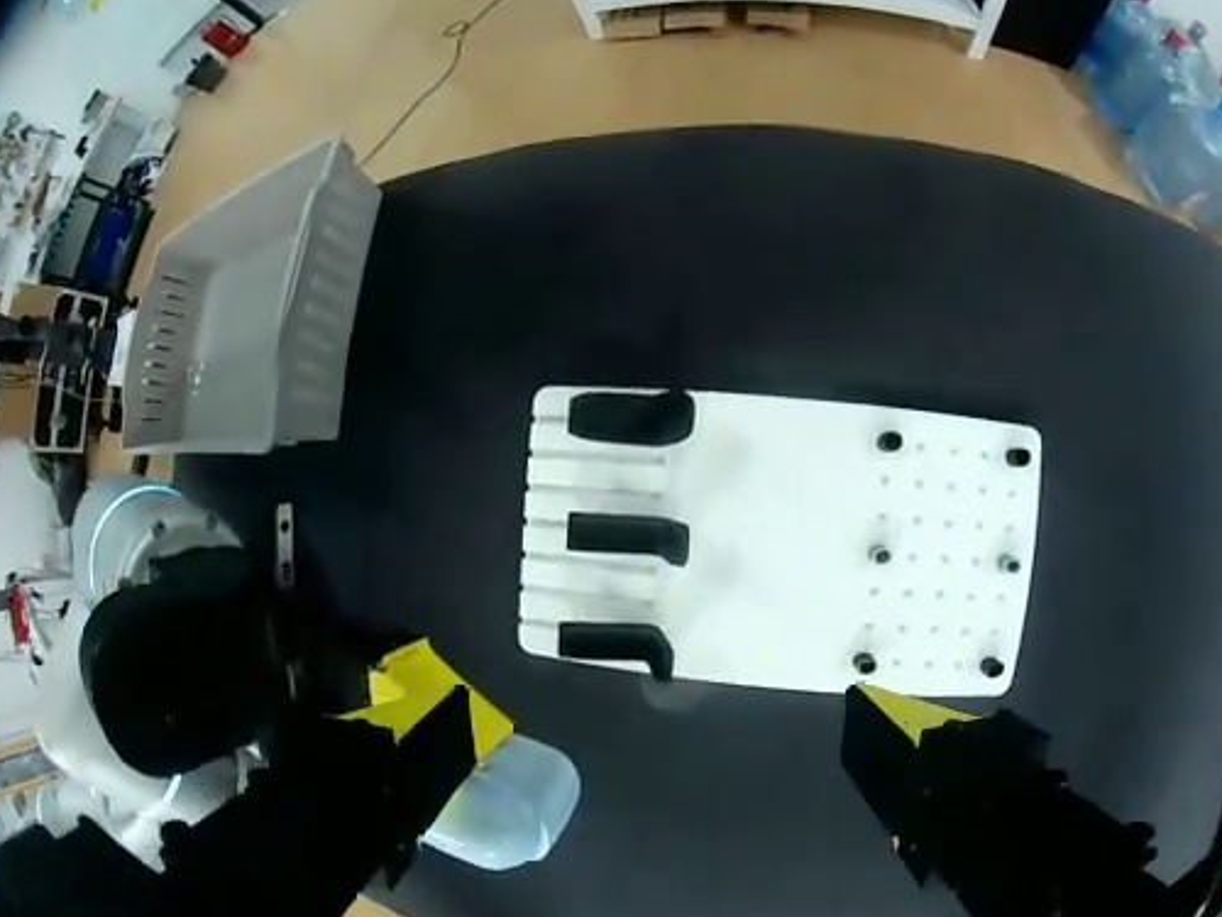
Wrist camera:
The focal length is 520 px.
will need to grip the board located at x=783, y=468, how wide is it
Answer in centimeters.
About 15.7cm.

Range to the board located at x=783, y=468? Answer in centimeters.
About 26.7cm.

